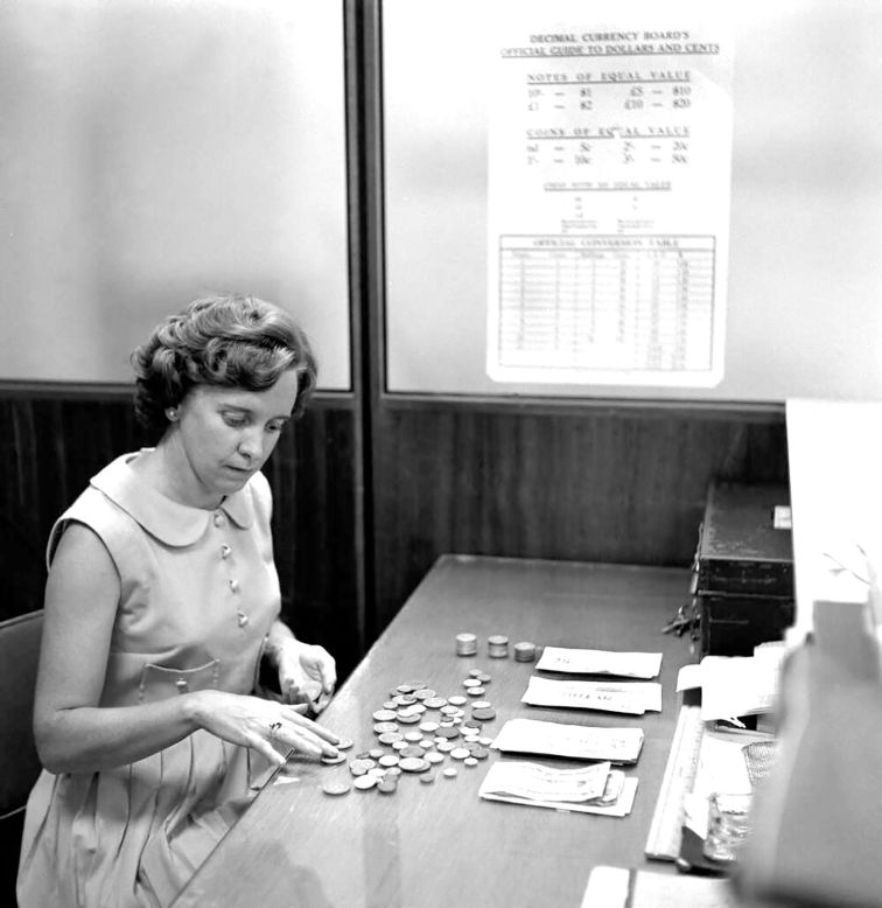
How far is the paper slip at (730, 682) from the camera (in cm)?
173.3
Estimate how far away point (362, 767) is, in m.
1.55
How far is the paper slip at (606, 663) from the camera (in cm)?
193.1
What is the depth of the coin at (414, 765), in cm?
155.3
